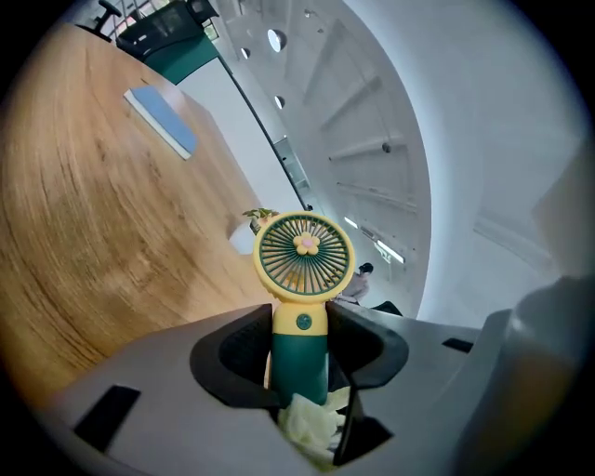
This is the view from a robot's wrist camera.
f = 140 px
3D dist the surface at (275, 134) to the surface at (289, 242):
242.8 in
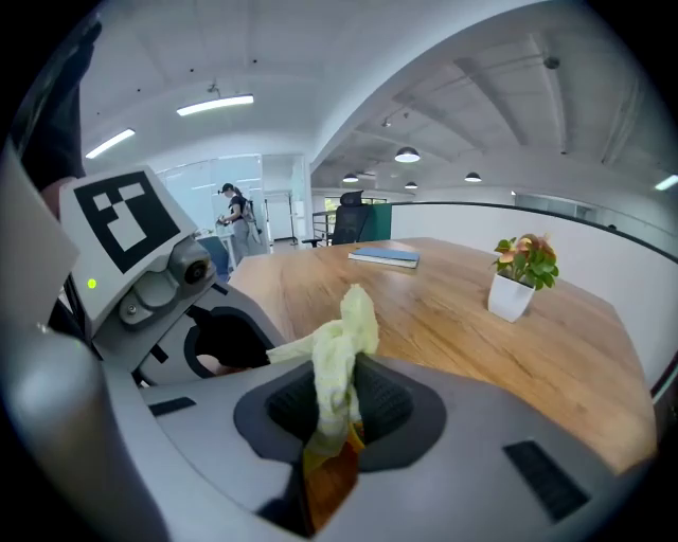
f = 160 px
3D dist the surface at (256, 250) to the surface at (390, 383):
118.6 in
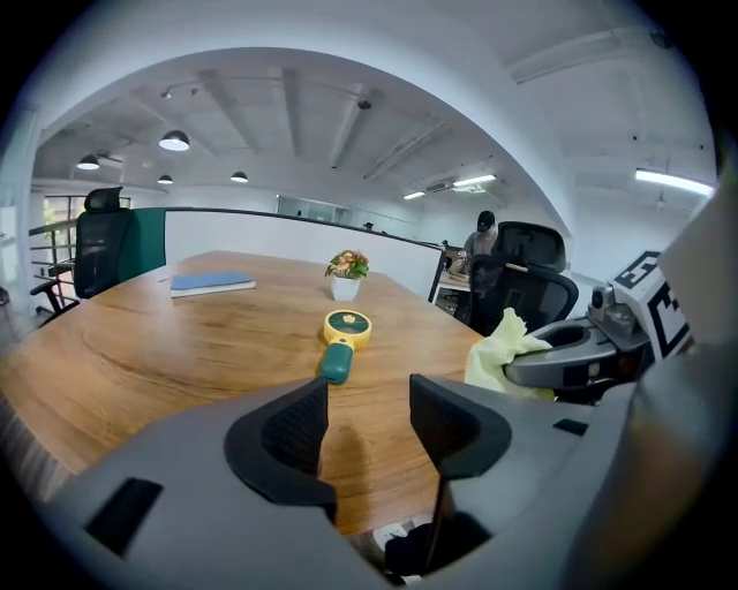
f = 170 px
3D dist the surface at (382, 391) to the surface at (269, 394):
7.1 in
